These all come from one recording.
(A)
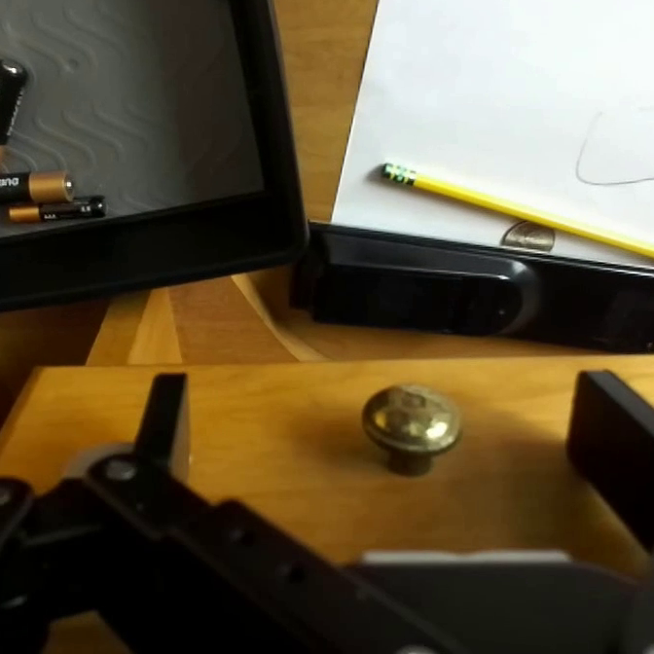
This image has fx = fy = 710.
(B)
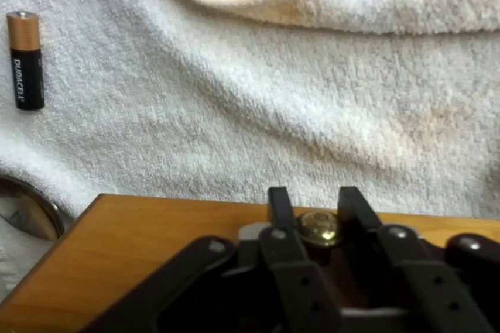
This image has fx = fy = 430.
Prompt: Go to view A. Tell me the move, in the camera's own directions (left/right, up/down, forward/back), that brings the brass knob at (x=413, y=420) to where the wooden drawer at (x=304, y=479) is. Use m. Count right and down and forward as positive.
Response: [-0.023, 0.014, 0.005]

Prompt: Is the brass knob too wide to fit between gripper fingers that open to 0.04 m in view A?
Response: no

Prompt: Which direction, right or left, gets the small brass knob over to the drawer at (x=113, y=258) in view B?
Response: left

